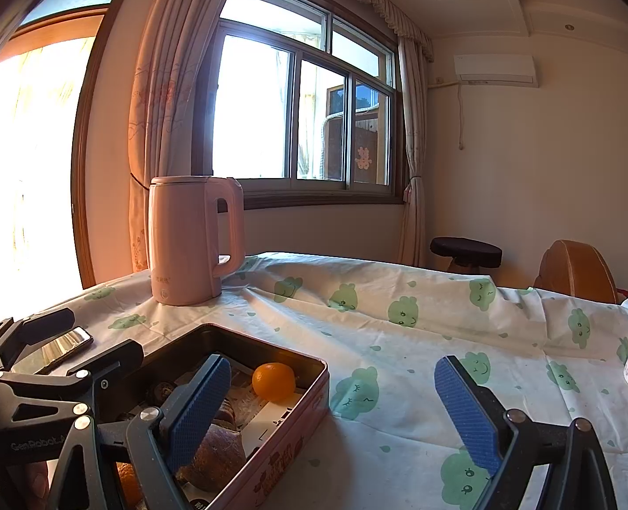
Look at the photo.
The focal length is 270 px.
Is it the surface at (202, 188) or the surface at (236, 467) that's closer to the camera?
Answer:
The surface at (236, 467).
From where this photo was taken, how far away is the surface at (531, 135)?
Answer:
5.2 ft.
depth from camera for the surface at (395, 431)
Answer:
0.6 ft.
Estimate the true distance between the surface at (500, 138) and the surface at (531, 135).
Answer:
1.0 ft.
